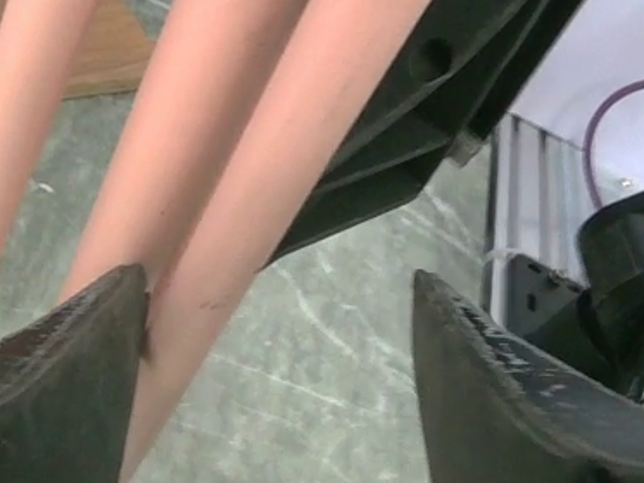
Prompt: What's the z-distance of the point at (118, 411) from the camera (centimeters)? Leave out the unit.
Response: 12.4

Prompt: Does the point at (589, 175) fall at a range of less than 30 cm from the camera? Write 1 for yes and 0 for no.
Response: 0

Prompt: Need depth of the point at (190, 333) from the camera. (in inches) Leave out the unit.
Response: 5.3

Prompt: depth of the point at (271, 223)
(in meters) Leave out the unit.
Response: 0.115

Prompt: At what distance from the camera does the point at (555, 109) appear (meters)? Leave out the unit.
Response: 0.681

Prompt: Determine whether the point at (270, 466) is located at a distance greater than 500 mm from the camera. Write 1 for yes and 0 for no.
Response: 0

